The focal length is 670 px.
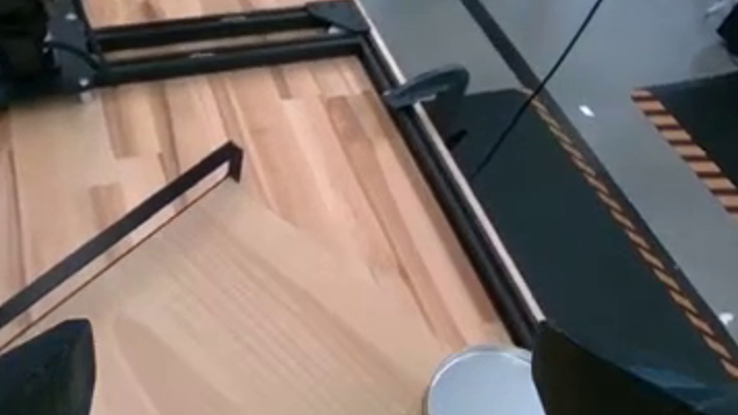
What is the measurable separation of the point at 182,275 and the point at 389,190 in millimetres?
311

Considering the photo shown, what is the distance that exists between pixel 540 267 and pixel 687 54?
116.6 cm

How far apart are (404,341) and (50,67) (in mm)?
471

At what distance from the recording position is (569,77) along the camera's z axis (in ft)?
7.46

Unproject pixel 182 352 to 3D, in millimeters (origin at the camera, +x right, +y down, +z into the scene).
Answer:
(-106, 82, 367)

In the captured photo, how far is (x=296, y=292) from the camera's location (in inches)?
16.11

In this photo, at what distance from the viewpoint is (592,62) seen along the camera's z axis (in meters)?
2.35

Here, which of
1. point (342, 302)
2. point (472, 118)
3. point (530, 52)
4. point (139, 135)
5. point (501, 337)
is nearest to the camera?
point (342, 302)

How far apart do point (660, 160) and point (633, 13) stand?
29.30 inches

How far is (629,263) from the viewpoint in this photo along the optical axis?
1.83 m

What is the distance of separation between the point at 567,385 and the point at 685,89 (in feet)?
8.10

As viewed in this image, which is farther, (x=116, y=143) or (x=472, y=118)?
(x=472, y=118)

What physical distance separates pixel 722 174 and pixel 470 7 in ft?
3.12

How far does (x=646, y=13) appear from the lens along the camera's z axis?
2.60m

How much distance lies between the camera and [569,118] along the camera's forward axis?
214.7 cm

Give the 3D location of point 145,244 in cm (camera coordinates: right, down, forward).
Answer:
(-14.0, 2.3, 40.4)

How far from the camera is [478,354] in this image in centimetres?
30.1

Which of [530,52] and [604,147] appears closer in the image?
[604,147]

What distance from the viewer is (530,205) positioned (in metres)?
1.88

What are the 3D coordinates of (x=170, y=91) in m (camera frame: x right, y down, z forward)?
(-0.212, -0.123, 0.692)

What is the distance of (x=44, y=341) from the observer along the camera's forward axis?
0.09m

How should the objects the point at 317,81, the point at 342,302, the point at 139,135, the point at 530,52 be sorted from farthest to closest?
the point at 530,52 → the point at 317,81 → the point at 139,135 → the point at 342,302

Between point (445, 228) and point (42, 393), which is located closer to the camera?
point (42, 393)
